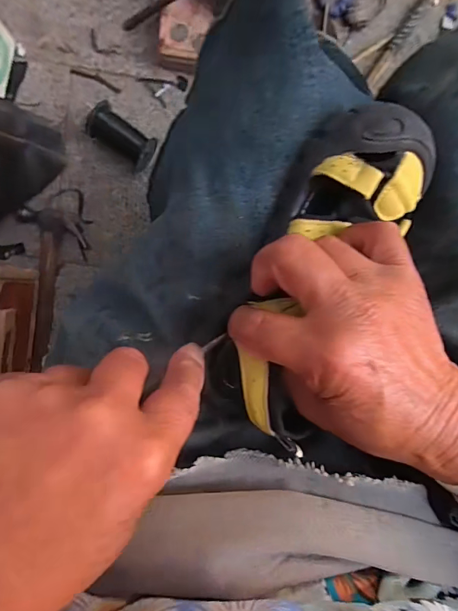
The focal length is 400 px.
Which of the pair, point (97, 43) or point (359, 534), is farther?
point (97, 43)

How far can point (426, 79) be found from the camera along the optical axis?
0.264m

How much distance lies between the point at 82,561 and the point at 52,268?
58.1 centimetres

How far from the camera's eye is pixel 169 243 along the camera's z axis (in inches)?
10.00

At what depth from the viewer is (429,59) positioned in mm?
266

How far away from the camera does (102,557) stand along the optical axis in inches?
5.46

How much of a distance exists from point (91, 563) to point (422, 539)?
0.171 meters

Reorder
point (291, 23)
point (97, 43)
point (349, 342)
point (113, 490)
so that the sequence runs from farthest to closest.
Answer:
point (97, 43) > point (291, 23) > point (349, 342) > point (113, 490)

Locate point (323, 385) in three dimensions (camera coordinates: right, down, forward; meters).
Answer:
(0.042, 0.037, 0.178)

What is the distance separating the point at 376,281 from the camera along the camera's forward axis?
0.194 metres

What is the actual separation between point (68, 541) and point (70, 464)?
0.025 m

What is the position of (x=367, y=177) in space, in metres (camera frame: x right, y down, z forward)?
(0.073, -0.067, 0.222)

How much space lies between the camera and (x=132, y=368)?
18.0cm

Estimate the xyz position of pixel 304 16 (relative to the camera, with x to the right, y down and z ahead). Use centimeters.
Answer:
(3.9, -14.9, 22.3)

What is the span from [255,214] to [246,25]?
0.352 feet

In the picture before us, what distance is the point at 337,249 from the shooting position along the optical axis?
199 mm

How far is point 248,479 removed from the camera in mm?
221

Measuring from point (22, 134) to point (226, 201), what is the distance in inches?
18.04

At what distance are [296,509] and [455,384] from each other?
0.329 ft

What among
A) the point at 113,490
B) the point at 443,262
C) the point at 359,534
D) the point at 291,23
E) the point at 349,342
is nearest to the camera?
the point at 113,490

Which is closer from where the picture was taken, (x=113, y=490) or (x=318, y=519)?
(x=113, y=490)

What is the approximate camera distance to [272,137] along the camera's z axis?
0.773 feet
